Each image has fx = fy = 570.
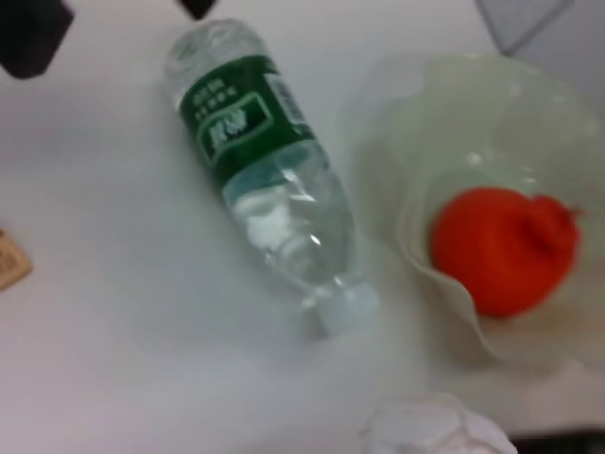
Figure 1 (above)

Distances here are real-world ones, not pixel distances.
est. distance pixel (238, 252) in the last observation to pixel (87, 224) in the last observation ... 8 centimetres
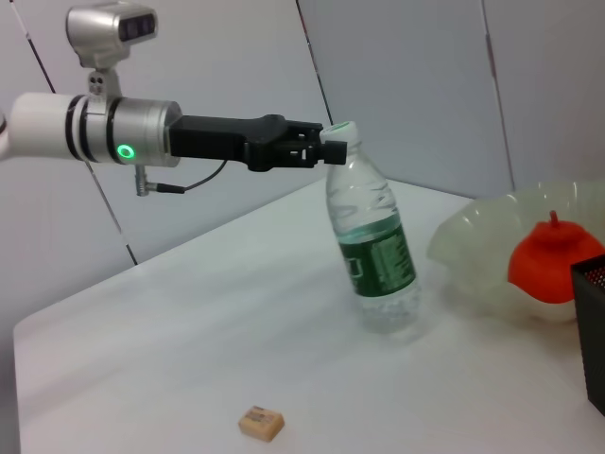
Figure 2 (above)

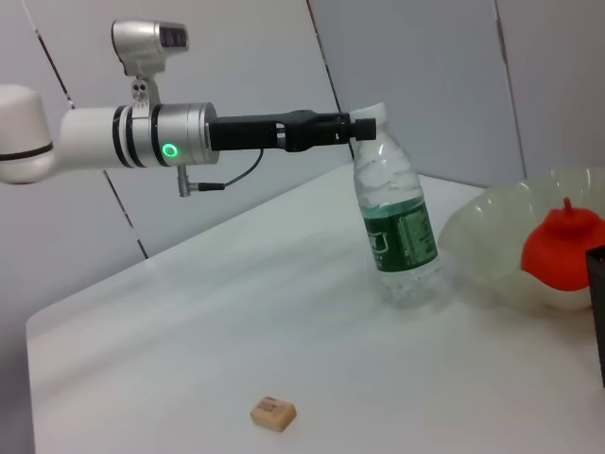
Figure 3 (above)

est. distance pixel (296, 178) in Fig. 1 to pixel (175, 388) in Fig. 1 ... 12 centimetres
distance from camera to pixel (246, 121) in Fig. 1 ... 29 centimetres
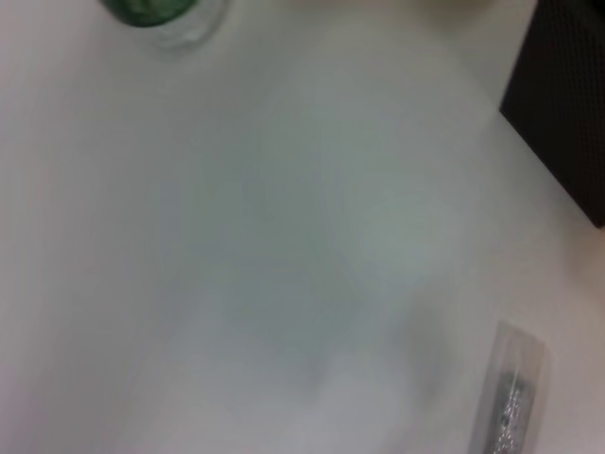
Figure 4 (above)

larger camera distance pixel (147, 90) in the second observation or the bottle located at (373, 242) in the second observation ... pixel (147, 90) in the second observation
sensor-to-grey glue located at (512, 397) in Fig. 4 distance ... 24 centimetres
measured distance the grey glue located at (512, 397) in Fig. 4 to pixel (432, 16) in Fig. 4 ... 18 centimetres
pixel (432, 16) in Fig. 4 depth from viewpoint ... 28 centimetres
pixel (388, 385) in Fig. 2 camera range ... 48 centimetres
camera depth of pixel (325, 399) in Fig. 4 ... 26 centimetres
